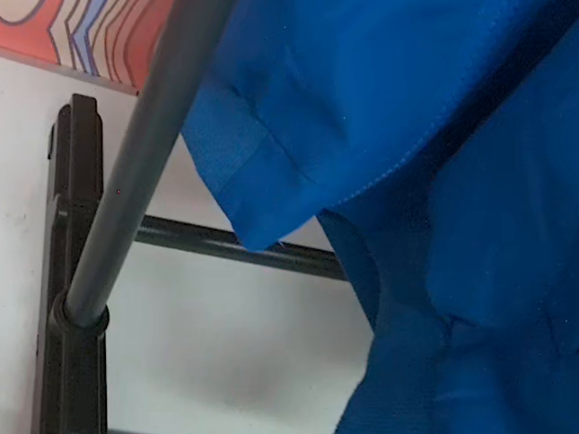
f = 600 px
greater camera distance (the spot at (204, 10), the spot at (0, 349)) - The spot at (0, 349)
relative depth the spot at (430, 329) wrt the spot at (546, 143) - 43 mm
true distance the spot at (332, 81) to the spot at (546, 143) - 66 mm
the spot at (462, 254) or the spot at (267, 334) farther away - The spot at (267, 334)
